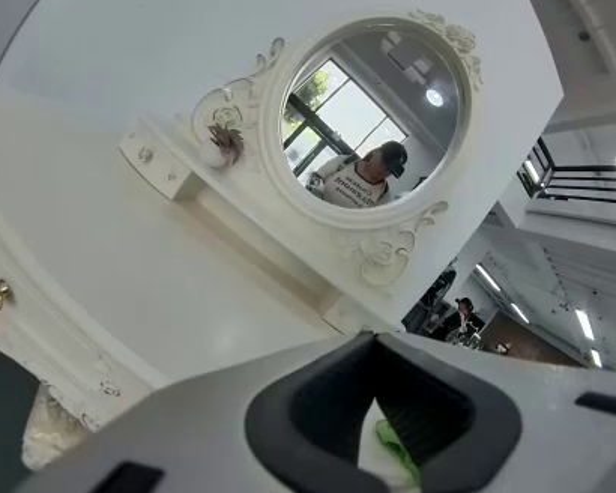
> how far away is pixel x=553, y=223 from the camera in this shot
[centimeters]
Looks like 167.0 cm.
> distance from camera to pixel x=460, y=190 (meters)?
The depth is 0.536 m.
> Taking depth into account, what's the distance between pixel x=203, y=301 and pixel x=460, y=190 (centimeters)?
About 65.5 cm apart.
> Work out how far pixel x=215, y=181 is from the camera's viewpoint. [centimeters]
41.3 cm.
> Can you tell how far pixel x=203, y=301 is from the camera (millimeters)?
The depth is 295 mm.
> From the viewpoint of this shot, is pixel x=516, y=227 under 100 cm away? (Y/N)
N
